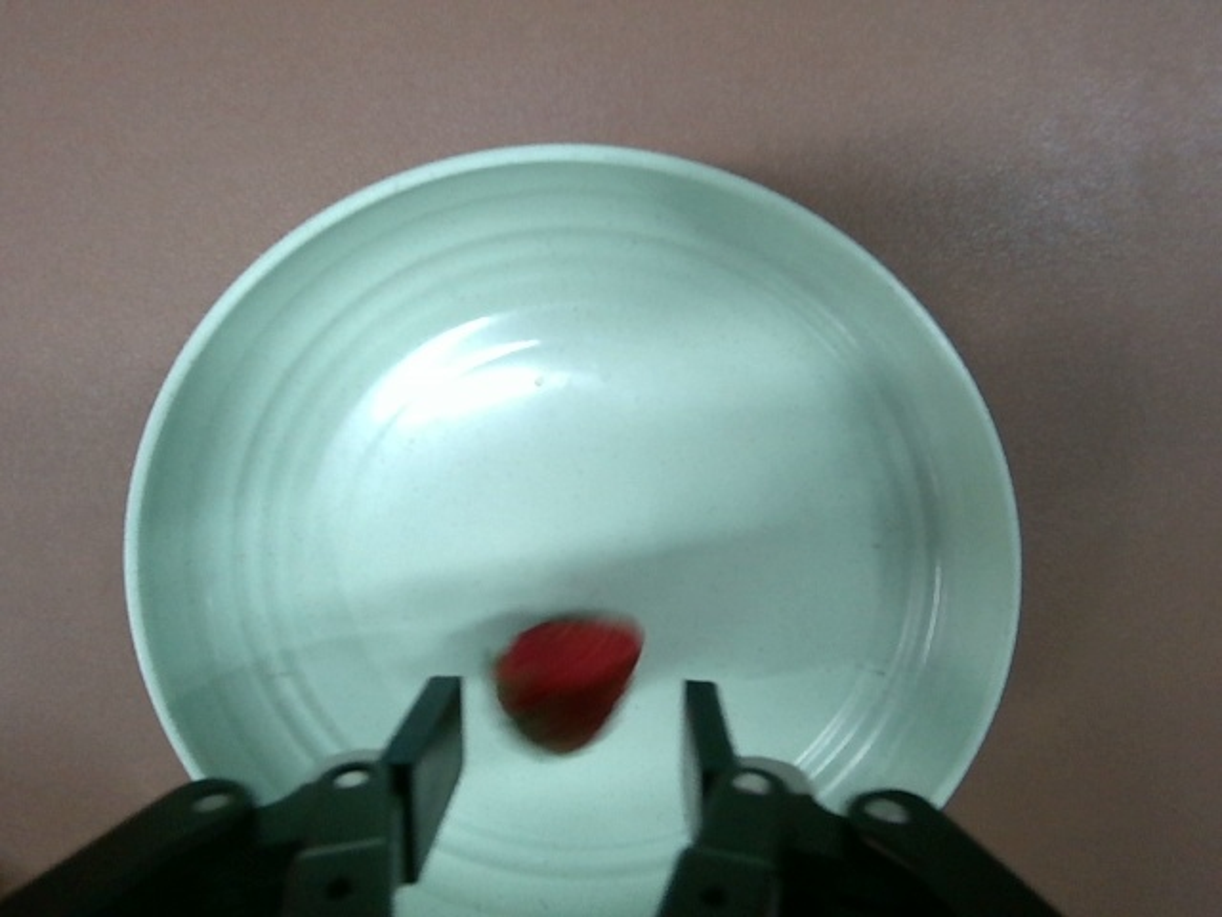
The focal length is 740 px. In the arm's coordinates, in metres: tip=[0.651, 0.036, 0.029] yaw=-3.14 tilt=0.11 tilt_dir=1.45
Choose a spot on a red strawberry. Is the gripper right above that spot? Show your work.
Red strawberry: at (568, 679)
Where the gripper would land: (574, 715)
Offset right in the picture ≈ -0.001 m
Offset up in the picture ≈ 0.009 m
Picture right, in the arm's axes = (cos(yaw), sin(yaw)) = (cos(-3.14), sin(-3.14)) = (-1.000, -0.002)
Picture up, in the arm's axes = (-sin(yaw), cos(yaw)) = (0.002, -1.000)
Move = offset right · picture right + offset up · picture up = -0.001 · (-1.000, -0.002) + 0.009 · (0.002, -1.000) = (0.001, -0.009) m
New position = tip + move = (0.651, 0.036) + (0.001, -0.009) = (0.652, 0.027) m
Distance to move = √(0.001² + (-0.009)²) = 0.009 m
Lined up (within 0.02 m)? 0.009 < 0.02, so yes
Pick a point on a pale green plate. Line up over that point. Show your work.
Pale green plate: at (268, 383)
Where the gripper would land: (574, 715)
Offset right in the picture ≈ -0.066 m
Offset up in the picture ≈ 0.080 m
Picture right, in the arm's axes = (cos(yaw), sin(yaw)) = (cos(-3.14), sin(-3.14)) = (-1.000, -0.002)
Picture up, in the arm's axes = (-sin(yaw), cos(yaw)) = (0.002, -1.000)
Move = offset right · picture right + offset up · picture up = -0.066 · (-1.000, -0.002) + 0.080 · (0.002, -1.000) = (0.066, -0.080) m
New position = tip + move = (0.651, 0.036) + (0.066, -0.080) = (0.717, -0.044) m
Distance to move = √(0.066² + (-0.080)²) = 0.104 m
Lined up before moving (within 0.02 m)? 0.104 ≥ 0.02, so no
